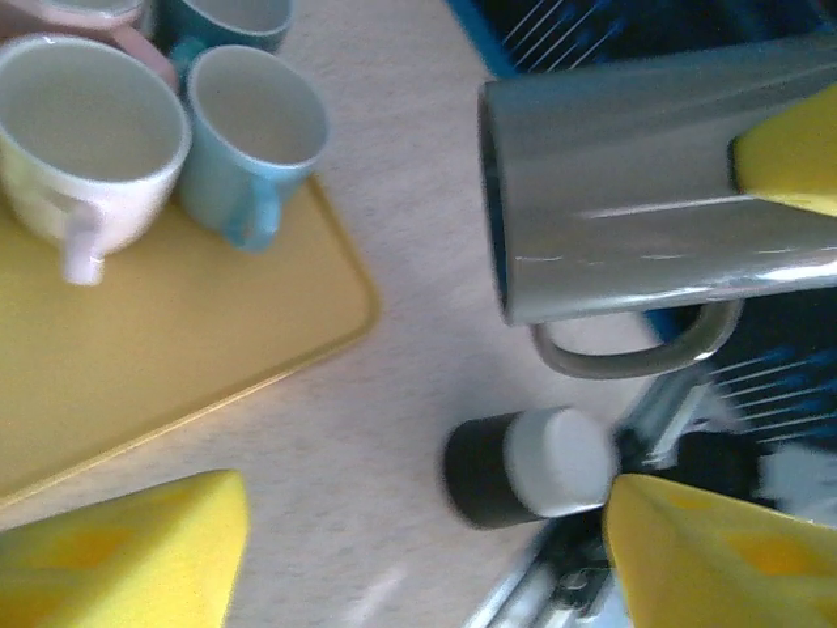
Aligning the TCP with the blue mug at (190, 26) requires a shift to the left.
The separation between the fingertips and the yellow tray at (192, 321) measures two hundred seventy-six millimetres.
